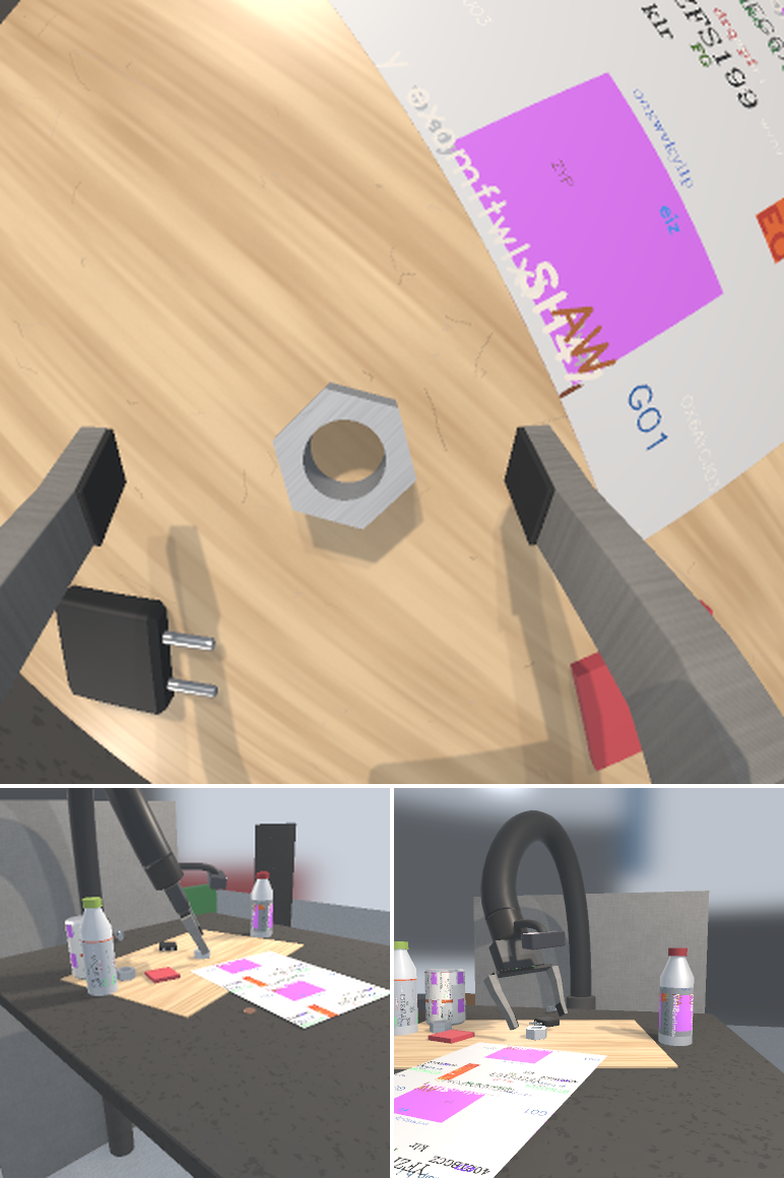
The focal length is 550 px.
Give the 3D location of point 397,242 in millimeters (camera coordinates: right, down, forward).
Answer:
(2, -40, 145)

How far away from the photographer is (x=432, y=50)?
139 millimetres

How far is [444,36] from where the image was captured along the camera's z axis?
138 mm

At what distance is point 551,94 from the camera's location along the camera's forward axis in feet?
0.464

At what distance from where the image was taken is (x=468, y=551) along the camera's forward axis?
0.508 ft

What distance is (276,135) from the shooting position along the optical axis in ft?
0.460

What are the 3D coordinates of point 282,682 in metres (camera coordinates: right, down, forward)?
(-0.032, 0.095, 0.158)

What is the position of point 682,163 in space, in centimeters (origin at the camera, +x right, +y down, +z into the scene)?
(9.3, -6.8, 14.5)

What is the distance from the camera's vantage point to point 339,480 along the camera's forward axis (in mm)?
151

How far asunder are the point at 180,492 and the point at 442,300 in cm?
9.3

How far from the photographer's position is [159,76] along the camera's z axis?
5.36 inches

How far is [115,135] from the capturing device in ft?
0.452

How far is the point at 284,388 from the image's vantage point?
0.148m
